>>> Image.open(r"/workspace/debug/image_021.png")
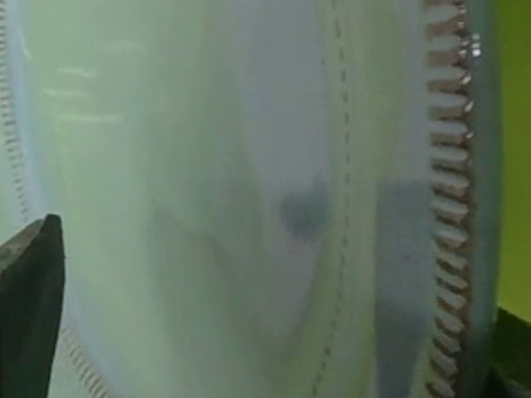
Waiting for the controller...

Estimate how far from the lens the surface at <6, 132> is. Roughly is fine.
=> From where the picture was taken, the surface at <6, 132> is about 21 cm away.
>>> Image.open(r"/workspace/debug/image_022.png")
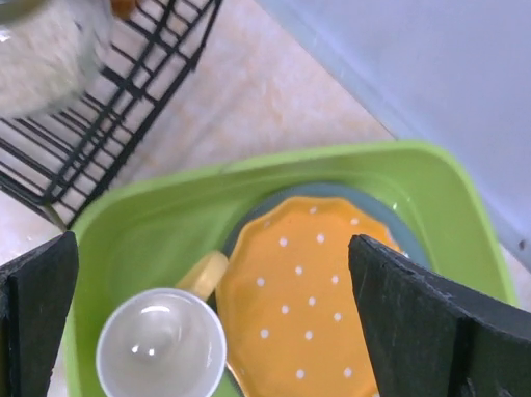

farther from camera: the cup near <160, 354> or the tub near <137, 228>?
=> Between the cup near <160, 354> and the tub near <137, 228>, the more distant from the lens is the tub.
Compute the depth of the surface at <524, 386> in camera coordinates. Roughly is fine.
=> Along the camera's viewing axis, the surface at <524, 386> is 7 cm out.
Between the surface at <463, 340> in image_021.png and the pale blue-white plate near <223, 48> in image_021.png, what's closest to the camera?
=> Of the surface at <463, 340> in image_021.png and the pale blue-white plate near <223, 48> in image_021.png, the lower depth value goes to the surface at <463, 340> in image_021.png.
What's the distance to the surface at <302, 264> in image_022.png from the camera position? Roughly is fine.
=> The camera sees the surface at <302, 264> in image_022.png at a depth of 40 cm.
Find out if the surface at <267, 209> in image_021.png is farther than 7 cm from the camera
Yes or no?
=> Yes.
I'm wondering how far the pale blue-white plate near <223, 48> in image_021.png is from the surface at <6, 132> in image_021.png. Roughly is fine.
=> Straight-line distance, the surface at <6, 132> in image_021.png to the pale blue-white plate near <223, 48> in image_021.png: 9 cm.
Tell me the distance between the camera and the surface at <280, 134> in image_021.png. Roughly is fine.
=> The estimated depth of the surface at <280, 134> in image_021.png from the camera is 14 cm.
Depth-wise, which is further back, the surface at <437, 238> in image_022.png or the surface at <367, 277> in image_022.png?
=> Depth comparison of the surface at <437, 238> in image_022.png and the surface at <367, 277> in image_022.png: the farther is the surface at <437, 238> in image_022.png.
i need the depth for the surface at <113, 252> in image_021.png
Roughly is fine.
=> Relative to the camera, the surface at <113, 252> in image_021.png sits at a depth of 18 cm.
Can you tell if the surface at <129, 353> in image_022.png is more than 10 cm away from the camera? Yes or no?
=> Yes.
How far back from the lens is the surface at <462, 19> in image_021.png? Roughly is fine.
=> In camera coordinates, the surface at <462, 19> in image_021.png has a depth of 7 cm.
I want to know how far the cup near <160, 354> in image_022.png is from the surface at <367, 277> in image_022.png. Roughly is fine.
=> The straight-line distance between the cup near <160, 354> in image_022.png and the surface at <367, 277> in image_022.png is 20 cm.
